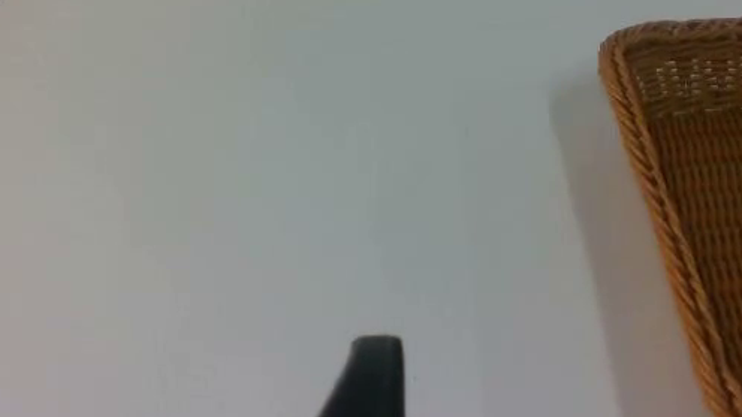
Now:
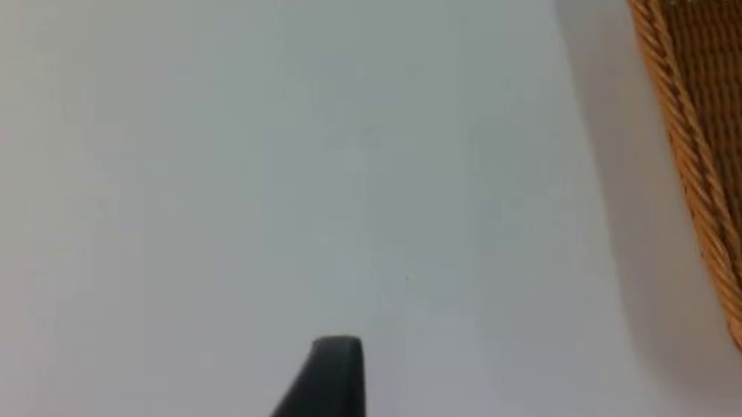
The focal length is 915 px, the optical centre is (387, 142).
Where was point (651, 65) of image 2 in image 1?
[639, 176]
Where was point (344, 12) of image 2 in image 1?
[355, 123]
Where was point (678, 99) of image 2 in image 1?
[663, 209]
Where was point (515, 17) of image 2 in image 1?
[514, 128]
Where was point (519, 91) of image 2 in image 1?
[518, 198]
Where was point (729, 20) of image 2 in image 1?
[712, 132]
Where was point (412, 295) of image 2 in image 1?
[418, 393]
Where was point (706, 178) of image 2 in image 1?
[691, 284]
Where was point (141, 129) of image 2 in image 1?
[165, 233]
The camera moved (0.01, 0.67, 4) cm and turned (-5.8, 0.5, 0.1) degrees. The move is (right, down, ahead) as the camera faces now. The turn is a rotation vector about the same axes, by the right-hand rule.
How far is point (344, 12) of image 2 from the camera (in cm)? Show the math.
Same point in image 1: (355, 123)
Lens distortion: small
Without the rotation = (355, 123) rotated by (5.8, -0.5, -0.1) degrees = (347, 30)
Shift in y = 30 - 12 = 18 px
Pixels from centre = 30 - 142 = -112 px
Depth = (focal length * move down - pixels from centre * move ahead) / shift = (915 * 0.67 - (-112) * 4) / 18 = (613.05 - (-448)) / 18 = 1061.05 / 18 = 58.9 cm
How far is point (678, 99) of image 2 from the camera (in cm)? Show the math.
Same point in image 1: (663, 209)
Lens distortion: small
Without the rotation = (663, 209) rotated by (5.8, -0.5, -0.1) degrees = (654, 116)
Shift in x = 654 - 678 = -24 px
Pixels from centre = 654 - 387 = 267 px
Depth = (focal length * move right - pixels from centre * move ahead) / shift = (915 * 0.01 - 267 * 4) / (-24) = (9.15 - 1068) / (-24) = -1058.85 / (-24) = 44.1 cm
